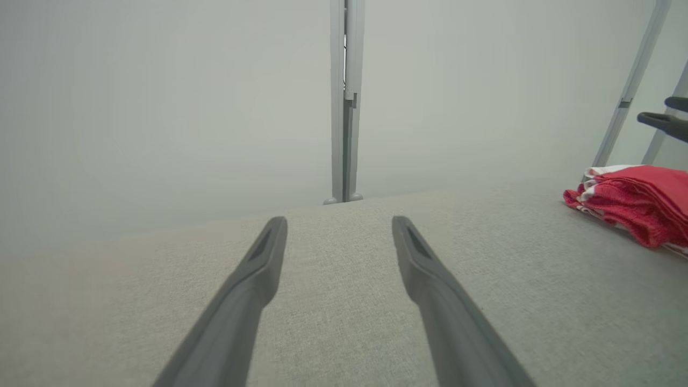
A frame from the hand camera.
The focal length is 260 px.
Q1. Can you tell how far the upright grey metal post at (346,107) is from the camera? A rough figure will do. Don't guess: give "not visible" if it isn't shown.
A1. 0.63 m

